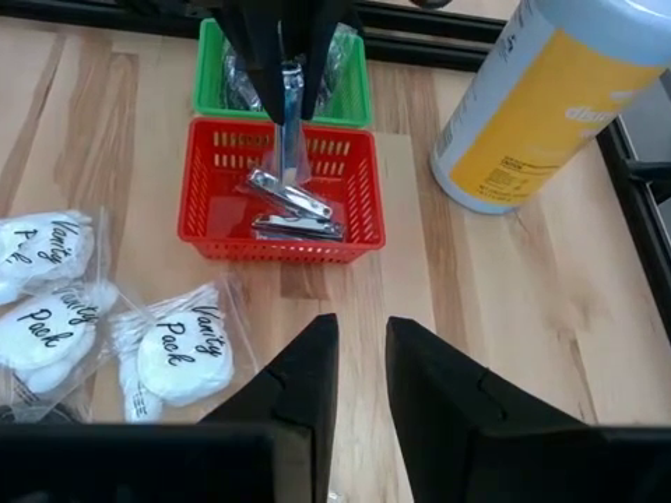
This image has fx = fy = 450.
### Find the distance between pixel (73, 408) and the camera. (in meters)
About 0.304 m from the camera.

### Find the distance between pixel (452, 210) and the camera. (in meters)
About 0.445 m from the camera.

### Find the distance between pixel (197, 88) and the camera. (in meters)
About 0.375 m from the camera.

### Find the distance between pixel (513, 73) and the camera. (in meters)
About 0.331 m from the camera.

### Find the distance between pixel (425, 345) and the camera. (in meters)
About 0.088 m from the camera.

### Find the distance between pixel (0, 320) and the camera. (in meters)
About 0.300 m from the camera.

